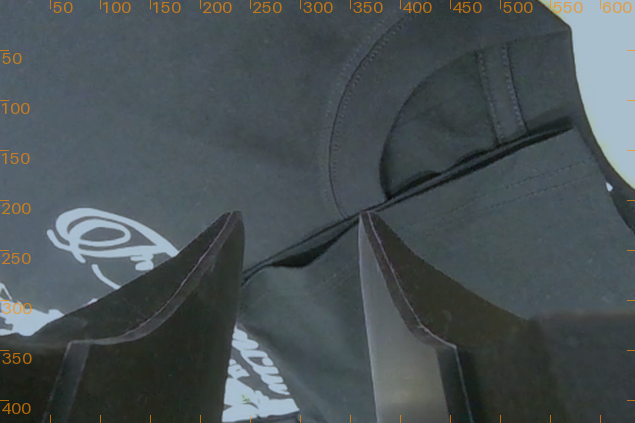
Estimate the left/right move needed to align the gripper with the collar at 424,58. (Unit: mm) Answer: 45 millimetres right
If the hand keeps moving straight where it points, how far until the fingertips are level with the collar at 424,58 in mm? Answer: approx. 69 millimetres
